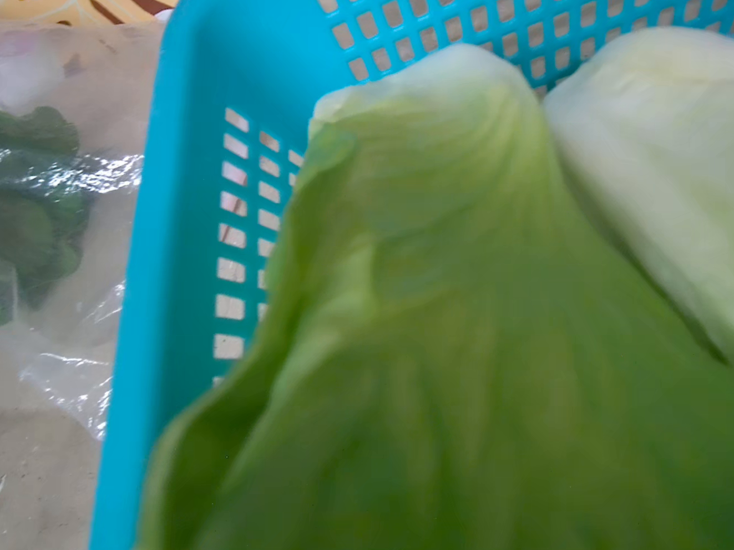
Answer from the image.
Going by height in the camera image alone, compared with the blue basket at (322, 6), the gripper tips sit lower.
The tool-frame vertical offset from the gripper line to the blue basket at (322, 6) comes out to 105 mm up.
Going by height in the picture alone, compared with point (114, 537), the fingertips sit higher.
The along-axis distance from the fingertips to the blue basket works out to 106 mm.
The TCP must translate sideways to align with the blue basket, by 40 mm left.
